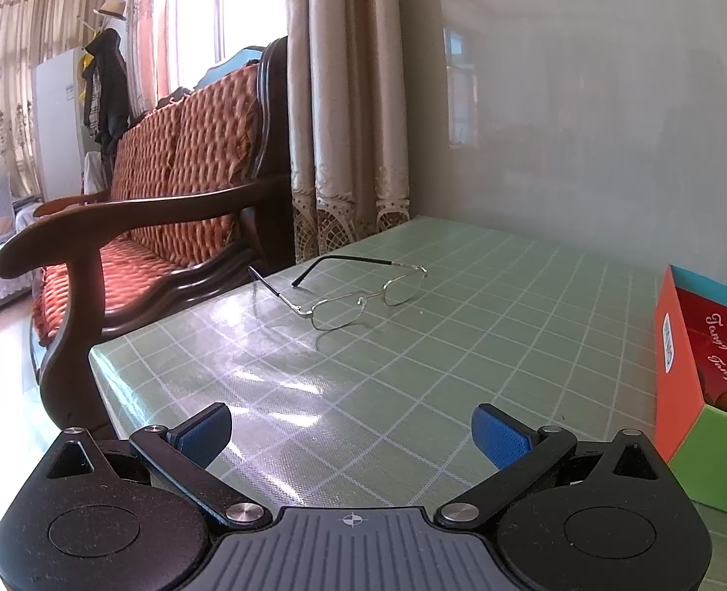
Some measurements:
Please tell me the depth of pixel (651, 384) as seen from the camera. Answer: approximately 206 mm
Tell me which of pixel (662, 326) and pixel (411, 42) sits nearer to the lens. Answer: pixel (662, 326)
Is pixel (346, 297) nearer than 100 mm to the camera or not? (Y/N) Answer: N
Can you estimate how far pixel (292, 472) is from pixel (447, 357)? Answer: approximately 136 mm
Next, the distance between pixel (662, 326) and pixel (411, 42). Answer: approximately 611 mm
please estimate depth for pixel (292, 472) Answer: approximately 165 mm
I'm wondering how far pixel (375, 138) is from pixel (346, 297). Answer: approximately 393 mm
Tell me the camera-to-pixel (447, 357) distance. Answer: approximately 252 mm
